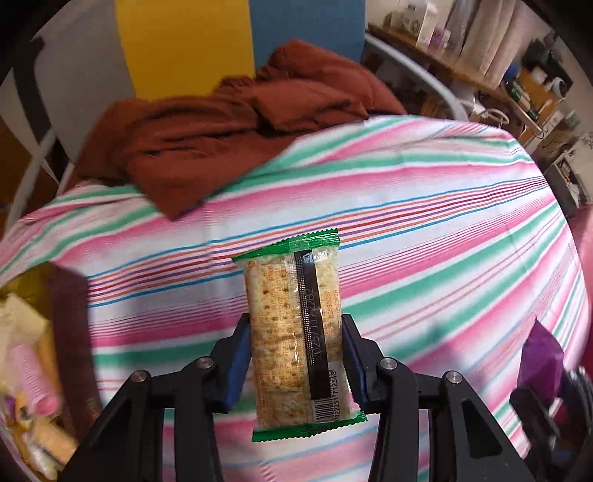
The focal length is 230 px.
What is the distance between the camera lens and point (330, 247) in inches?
4.95

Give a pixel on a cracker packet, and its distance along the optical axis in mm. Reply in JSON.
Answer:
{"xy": [293, 334], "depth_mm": 107}

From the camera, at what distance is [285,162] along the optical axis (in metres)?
0.20

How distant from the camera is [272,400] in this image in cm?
9.7

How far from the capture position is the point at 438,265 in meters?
0.19

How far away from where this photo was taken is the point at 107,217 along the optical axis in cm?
18.3

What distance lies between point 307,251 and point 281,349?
53 millimetres

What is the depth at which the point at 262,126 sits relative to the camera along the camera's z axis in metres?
0.21

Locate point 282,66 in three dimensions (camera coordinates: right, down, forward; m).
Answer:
(-0.025, -0.371, 0.320)

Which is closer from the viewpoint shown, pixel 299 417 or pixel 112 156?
pixel 299 417

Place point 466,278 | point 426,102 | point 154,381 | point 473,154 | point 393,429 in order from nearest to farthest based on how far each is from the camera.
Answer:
point 393,429
point 154,381
point 466,278
point 473,154
point 426,102

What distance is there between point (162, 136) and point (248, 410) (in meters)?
0.23

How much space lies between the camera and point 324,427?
3.59 inches

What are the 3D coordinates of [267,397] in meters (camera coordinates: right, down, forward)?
(-0.014, 0.069, 0.098)

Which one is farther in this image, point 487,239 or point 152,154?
point 487,239

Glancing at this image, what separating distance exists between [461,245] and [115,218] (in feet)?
1.21

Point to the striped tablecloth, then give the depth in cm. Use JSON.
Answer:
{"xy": [426, 223], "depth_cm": 19.9}

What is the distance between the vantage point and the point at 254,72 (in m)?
0.51

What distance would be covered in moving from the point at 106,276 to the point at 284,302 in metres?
0.18
